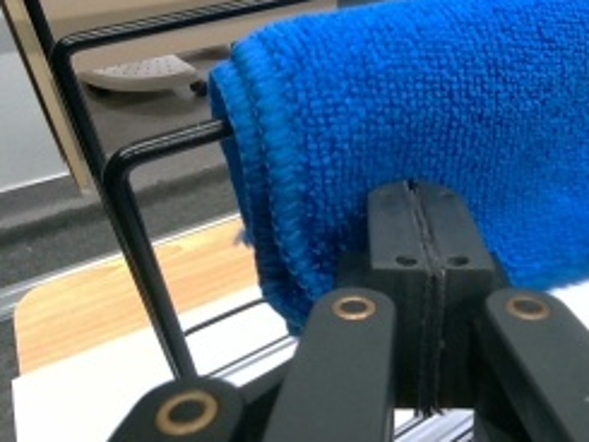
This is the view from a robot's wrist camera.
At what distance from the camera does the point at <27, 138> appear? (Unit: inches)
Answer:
Approx. 50.8 in
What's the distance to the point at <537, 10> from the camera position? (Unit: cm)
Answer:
Approx. 11.2 cm
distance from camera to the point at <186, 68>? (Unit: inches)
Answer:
Approx. 68.3 in
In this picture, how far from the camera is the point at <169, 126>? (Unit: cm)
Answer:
Approx. 167.5 cm
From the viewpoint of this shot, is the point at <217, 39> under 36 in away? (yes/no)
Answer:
No
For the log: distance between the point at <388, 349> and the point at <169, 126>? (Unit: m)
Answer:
Approx. 1.692 m
